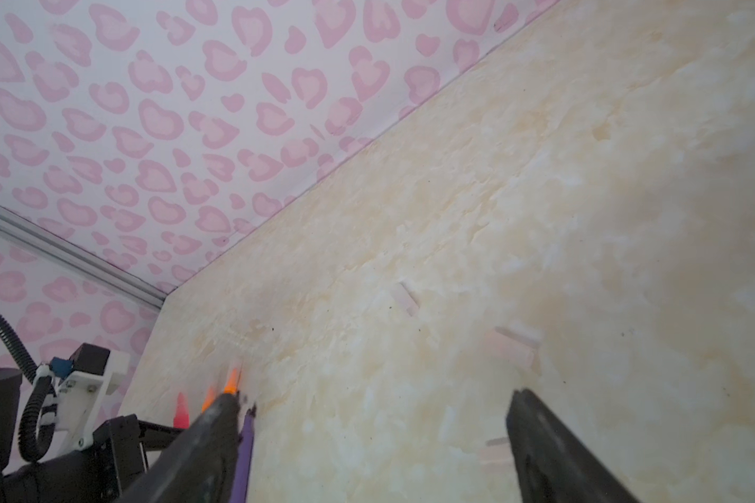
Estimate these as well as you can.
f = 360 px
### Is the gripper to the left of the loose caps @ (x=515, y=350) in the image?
Yes.

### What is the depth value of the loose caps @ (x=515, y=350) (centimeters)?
26.7 cm.

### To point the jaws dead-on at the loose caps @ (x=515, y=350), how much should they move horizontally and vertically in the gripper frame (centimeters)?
Right 11.1 cm / down 12.1 cm.

